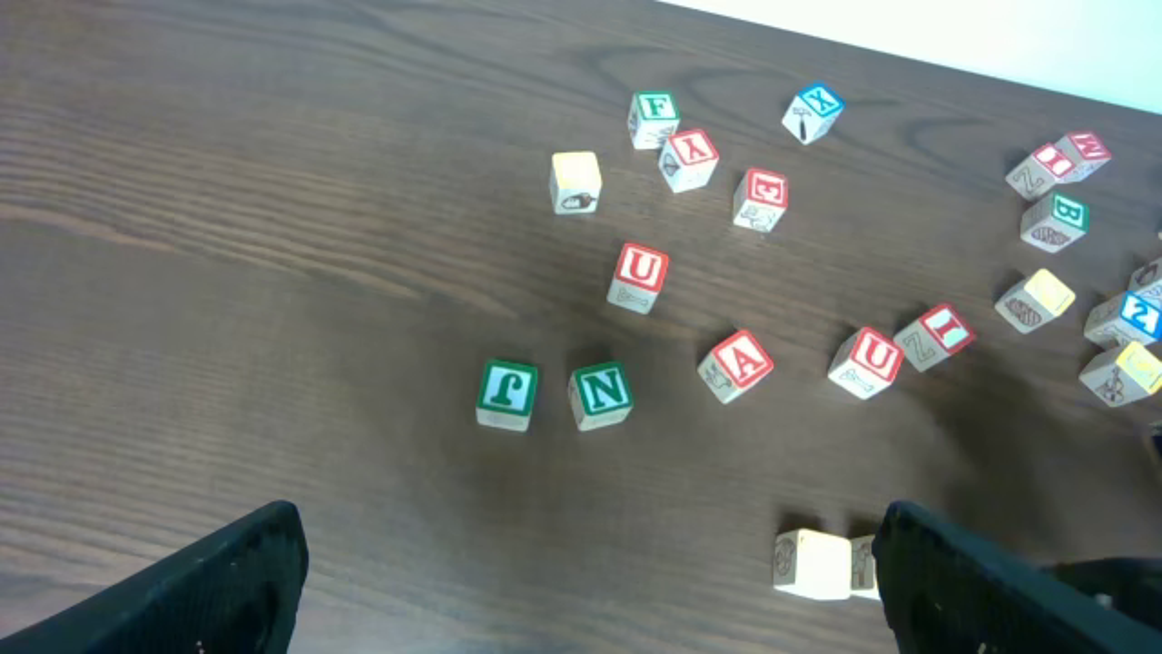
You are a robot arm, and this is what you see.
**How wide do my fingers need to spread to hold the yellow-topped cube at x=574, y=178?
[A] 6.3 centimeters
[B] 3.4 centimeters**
[B]

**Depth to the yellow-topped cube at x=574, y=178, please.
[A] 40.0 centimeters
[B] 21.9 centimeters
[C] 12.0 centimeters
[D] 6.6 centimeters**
[A]

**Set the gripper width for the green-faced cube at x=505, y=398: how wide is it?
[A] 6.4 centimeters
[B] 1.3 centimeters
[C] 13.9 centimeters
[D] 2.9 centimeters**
[D]

